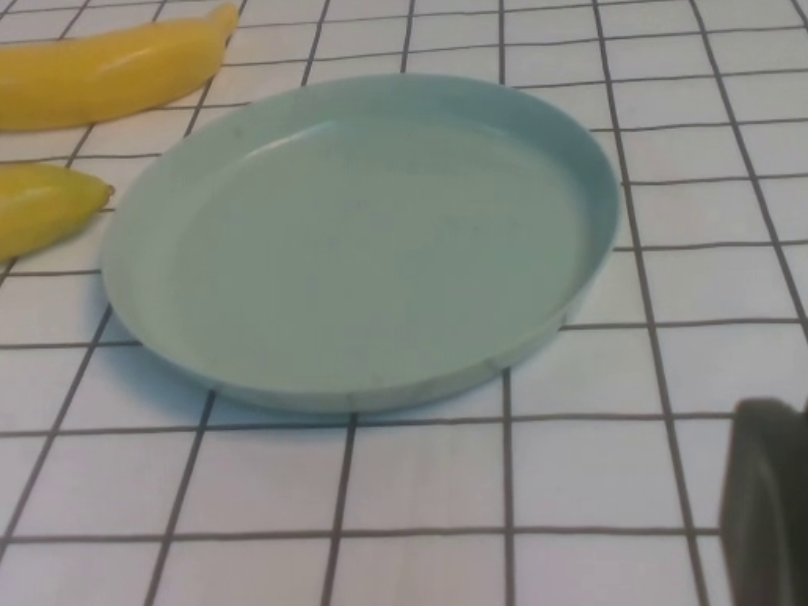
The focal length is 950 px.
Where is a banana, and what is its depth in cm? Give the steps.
Pixel: (104, 77)
Edges: (85, 37), (98, 121)
Apparent size = √((98 - 85)² + (121 - 37)²) = 85 px
True size ≈ 3.9 cm
Distance from the camera = focal length × true size / apparent size = 950 × 3.9 / 85 = 43.6 cm
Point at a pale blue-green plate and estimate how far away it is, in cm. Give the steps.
Pixel: (358, 244)
Edges: (108, 292), (619, 197)
Apparent size = √((619 - 108)² + (292 - 197)²) = 520 px
True size ≈ 18.9 cm
Distance from the camera = focal length × true size / apparent size = 950 × 18.9 / 520 = 34.5 cm
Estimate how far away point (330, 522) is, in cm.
27.6
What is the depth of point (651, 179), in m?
0.389
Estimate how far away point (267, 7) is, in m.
0.553
